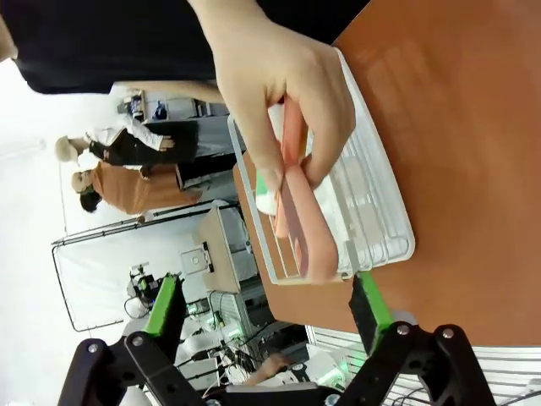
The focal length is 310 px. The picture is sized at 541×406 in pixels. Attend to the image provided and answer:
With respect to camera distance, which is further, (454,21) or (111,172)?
(111,172)

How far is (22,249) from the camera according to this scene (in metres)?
2.95

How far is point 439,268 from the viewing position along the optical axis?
439mm

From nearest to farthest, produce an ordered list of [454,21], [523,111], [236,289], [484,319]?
[523,111] → [454,21] → [484,319] → [236,289]

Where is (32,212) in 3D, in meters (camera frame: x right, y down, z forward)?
(-3.103, 0.049, 3.128)

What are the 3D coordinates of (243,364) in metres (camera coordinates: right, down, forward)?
(-0.197, 1.134, 2.027)

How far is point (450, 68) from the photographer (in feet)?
1.15

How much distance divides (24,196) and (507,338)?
180.87 inches

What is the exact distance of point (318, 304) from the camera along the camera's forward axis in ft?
2.61

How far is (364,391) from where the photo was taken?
7.8 centimetres

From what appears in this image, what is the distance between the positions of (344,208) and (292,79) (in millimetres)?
268

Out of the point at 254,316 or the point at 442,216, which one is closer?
the point at 442,216

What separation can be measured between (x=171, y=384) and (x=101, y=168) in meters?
2.42

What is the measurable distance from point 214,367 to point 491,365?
2739mm

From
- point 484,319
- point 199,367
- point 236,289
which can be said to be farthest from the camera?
point 199,367

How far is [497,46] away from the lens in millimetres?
274

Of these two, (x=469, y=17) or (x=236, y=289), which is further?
(x=236, y=289)

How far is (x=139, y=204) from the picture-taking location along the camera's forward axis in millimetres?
2247

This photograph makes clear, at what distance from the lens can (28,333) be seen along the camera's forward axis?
2713mm

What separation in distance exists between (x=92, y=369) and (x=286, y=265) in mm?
854

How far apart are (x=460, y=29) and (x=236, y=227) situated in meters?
2.54

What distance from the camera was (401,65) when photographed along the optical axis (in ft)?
1.40

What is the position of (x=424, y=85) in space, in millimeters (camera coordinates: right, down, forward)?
(234, -187, 399)
